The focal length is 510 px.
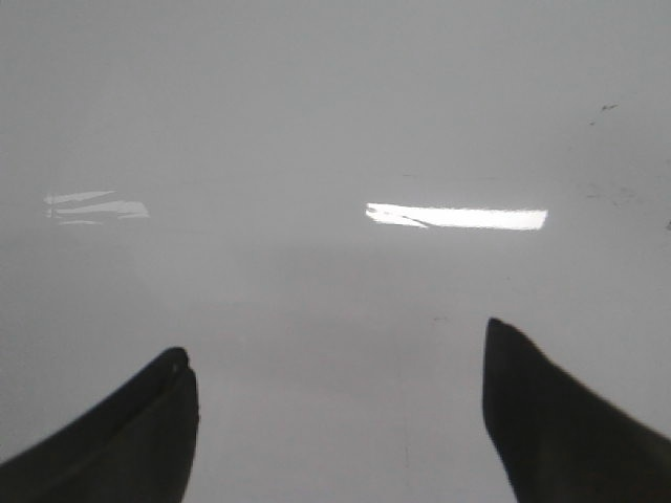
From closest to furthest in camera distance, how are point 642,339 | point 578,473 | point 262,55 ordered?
point 578,473 → point 642,339 → point 262,55

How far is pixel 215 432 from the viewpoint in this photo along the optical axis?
381 mm

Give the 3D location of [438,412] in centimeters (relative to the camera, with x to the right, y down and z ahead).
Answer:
(7.3, 11.9, 35.7)

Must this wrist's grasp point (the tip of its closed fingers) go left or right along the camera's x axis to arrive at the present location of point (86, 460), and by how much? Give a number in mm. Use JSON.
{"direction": "left", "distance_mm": 37}

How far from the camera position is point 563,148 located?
0.35 metres

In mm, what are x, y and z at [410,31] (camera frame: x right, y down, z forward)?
(54, -144, 360)

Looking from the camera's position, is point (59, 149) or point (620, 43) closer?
point (620, 43)

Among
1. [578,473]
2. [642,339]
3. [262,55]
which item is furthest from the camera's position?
[262,55]

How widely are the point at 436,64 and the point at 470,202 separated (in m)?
0.10

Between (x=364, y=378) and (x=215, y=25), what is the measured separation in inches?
10.90

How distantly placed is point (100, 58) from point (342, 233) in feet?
0.74

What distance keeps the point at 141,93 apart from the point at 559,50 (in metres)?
0.30

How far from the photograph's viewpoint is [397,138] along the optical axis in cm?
36.1

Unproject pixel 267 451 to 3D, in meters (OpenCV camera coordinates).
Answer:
(-0.046, 0.153, 0.376)

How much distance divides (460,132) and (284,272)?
158mm

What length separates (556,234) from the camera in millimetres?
347

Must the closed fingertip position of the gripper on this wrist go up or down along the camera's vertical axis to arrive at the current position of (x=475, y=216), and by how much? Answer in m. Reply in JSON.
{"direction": "up", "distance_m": 0.048}

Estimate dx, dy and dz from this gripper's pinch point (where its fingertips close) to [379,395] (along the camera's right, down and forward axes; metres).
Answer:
(0.030, 0.078, 0.247)

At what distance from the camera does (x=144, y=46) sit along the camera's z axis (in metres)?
0.39

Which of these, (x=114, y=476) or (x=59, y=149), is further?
(x=59, y=149)

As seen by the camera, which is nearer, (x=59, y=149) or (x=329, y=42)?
(x=329, y=42)

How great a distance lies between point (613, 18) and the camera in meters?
0.34

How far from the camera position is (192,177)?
0.38 m

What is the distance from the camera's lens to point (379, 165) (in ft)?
1.19

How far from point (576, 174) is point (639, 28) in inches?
4.04

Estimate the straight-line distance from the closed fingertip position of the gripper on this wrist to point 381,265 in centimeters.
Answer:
24.9

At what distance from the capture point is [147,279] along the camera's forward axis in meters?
0.39
